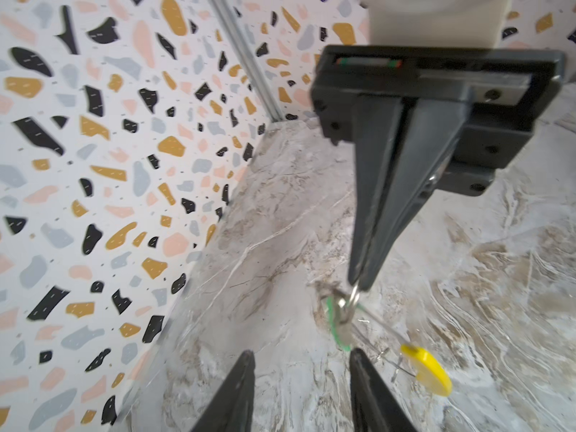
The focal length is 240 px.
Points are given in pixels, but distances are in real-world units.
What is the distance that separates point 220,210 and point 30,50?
0.41m

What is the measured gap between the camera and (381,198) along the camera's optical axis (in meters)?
0.11

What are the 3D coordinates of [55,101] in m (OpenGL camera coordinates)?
(-0.360, 0.165, -0.403)

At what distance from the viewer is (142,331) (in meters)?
0.53

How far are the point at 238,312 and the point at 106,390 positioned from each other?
29.0 centimetres

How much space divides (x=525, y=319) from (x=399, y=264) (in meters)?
0.17

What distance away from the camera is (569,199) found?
1.109 ft

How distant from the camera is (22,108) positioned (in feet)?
1.23

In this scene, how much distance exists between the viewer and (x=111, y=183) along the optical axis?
470 millimetres

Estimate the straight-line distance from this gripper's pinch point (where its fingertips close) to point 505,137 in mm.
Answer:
131

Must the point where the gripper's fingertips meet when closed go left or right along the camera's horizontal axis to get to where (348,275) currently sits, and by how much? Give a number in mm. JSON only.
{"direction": "right", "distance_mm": 24}

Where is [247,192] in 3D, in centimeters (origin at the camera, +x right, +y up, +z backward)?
(-10.9, 5.8, -66.6)

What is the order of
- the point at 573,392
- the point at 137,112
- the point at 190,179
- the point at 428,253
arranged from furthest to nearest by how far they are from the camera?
the point at 190,179 > the point at 137,112 > the point at 428,253 > the point at 573,392

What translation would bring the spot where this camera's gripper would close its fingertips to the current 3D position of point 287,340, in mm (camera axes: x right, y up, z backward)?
(-4, -144, -315)

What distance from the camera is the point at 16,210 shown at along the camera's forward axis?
0.37 m

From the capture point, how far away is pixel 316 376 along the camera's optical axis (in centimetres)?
35.7

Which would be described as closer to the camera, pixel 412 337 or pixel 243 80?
pixel 412 337

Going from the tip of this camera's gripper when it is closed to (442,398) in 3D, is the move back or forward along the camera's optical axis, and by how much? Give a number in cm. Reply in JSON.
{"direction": "forward", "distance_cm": 19.2}

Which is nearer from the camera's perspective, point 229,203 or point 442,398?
point 442,398

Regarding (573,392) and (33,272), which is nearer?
(573,392)

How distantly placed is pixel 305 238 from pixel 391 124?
40.6cm

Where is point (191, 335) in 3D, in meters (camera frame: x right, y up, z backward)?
(-0.195, -0.230, -0.494)

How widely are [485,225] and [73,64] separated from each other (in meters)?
0.70

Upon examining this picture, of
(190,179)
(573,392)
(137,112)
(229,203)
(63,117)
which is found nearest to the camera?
(573,392)

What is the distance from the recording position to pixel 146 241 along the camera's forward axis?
1.728ft

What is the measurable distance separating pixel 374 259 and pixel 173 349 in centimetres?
53.2

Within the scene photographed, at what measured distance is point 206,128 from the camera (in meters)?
0.64
